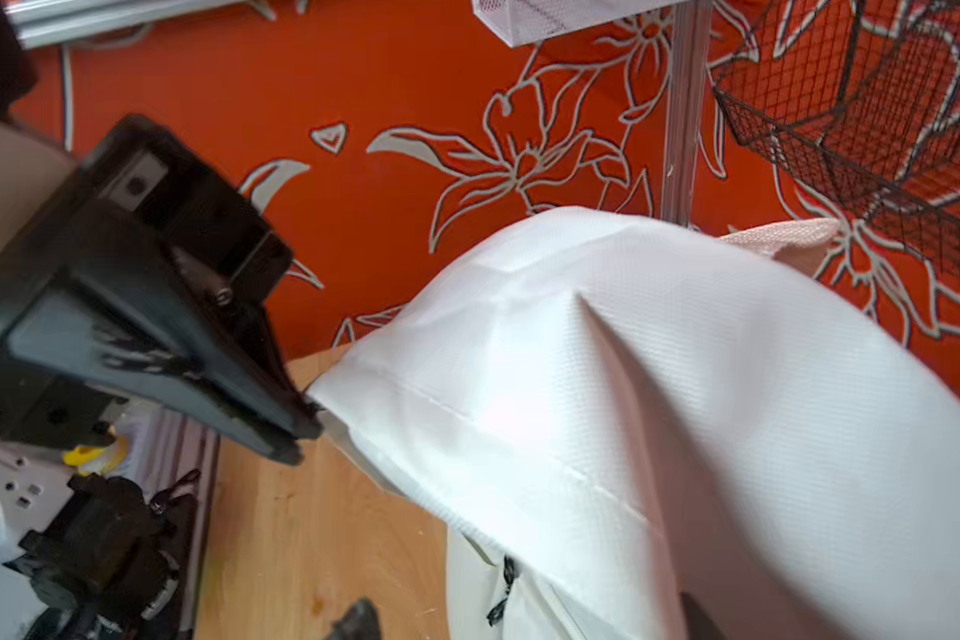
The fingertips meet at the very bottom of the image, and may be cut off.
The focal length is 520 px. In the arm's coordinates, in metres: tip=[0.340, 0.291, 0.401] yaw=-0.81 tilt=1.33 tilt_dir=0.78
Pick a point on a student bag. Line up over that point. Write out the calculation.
Student bag: pixel (722, 440)
Spot straight below the gripper: (515, 623)
Gap right in the image ≈ 0.045 m
Gap up in the image ≈ 0.030 m
Image right, in the arm's axes = (cos(yaw), sin(yaw)) = (cos(-0.81), sin(-0.81)) = (0.689, -0.724)
Image up, in the arm's axes = (-sin(yaw), cos(yaw)) = (0.724, 0.689)
Move = gap right × image right + gap up × image up = 0.045 × (0.689, -0.724) + 0.030 × (0.724, 0.689) = (0.053, -0.012) m
Goal = tip + move = (0.340, 0.291) + (0.053, -0.012) = (0.393, 0.279) m
Length of the move = √(0.053² + (-0.012)²) = 0.054 m
Already lined up (within 0.02 m)? 0.054 ≥ 0.02, so no
